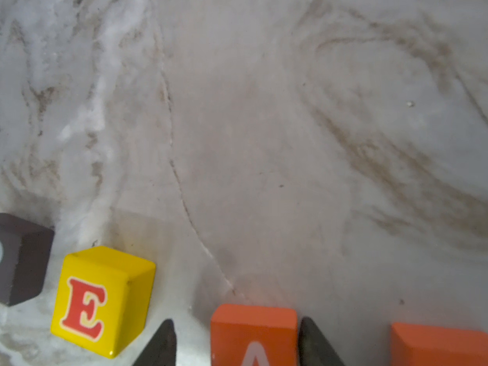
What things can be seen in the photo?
There are a yellow block, a dark grey block, two orange-red blocks and the dark tips of a gripper on a marbled surface.
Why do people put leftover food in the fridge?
The cold slows the growth of germs, so the food stays good for longer.
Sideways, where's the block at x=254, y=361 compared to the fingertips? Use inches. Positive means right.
+0.2
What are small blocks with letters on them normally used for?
They are normally used as toys for playing and learning letters.
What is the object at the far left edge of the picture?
It is a dark grey block with a pale marking on it, partly out of view.
